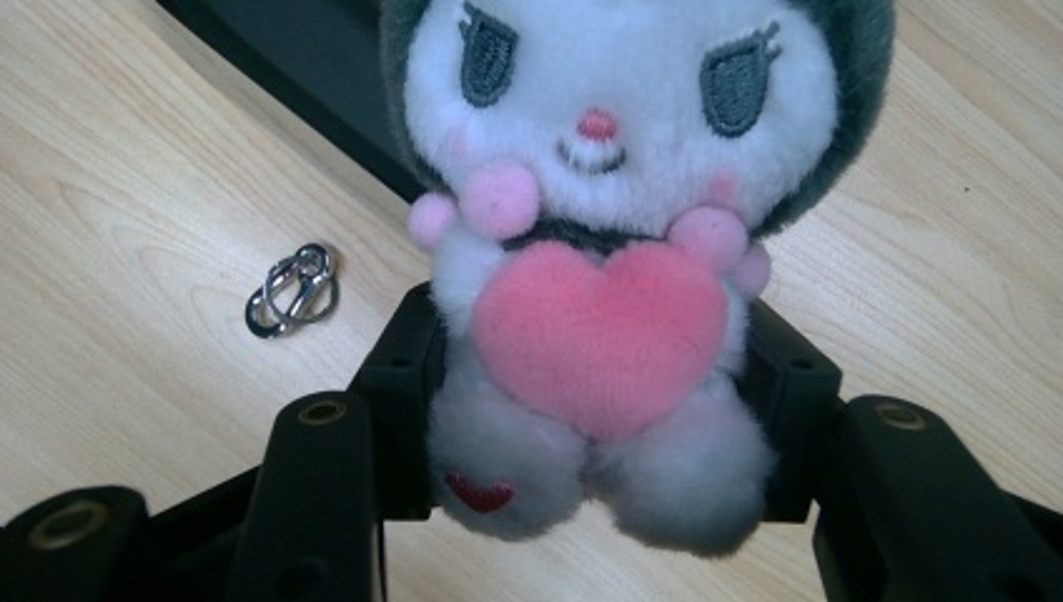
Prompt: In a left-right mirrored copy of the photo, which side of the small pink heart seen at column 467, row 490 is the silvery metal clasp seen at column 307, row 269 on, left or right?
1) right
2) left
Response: 1)

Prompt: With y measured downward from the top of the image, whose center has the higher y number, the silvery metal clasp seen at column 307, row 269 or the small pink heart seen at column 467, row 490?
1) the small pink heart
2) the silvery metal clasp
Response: 1)

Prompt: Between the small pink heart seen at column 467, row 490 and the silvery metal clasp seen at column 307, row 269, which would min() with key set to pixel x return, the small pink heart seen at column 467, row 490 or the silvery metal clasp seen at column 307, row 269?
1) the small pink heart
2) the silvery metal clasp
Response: 2)

